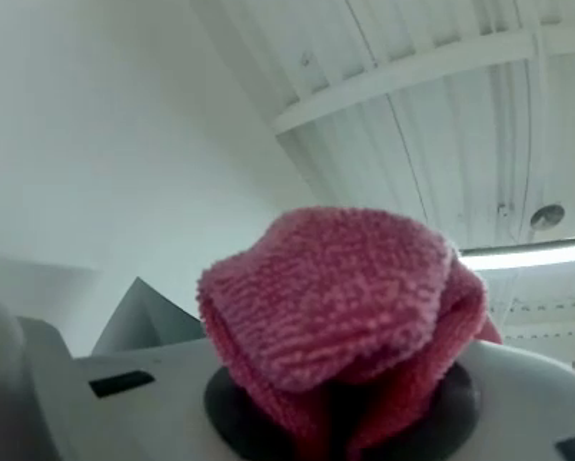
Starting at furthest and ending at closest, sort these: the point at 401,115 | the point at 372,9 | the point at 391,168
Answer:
the point at 391,168, the point at 401,115, the point at 372,9

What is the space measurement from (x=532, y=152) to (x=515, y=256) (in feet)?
2.090

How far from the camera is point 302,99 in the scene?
1.216 m

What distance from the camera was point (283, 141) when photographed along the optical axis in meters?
1.392

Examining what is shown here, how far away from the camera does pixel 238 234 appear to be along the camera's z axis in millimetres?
1150

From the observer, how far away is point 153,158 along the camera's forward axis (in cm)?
85.7

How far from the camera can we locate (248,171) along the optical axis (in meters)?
1.195

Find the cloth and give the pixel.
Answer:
(331, 301)

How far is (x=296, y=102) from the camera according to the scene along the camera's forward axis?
1.259 meters

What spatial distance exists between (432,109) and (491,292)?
219.6 cm

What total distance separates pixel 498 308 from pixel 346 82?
3.070m

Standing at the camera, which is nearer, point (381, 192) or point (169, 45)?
point (169, 45)

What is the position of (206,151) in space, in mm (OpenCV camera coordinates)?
(-409, -376, 1027)

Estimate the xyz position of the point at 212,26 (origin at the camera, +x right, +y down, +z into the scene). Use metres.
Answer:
(-0.521, -1.151, 0.962)

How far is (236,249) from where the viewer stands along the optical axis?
1.138 m

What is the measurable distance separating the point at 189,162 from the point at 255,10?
0.952 meters

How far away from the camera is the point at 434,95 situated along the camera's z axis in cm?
80.0

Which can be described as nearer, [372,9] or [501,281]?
[372,9]
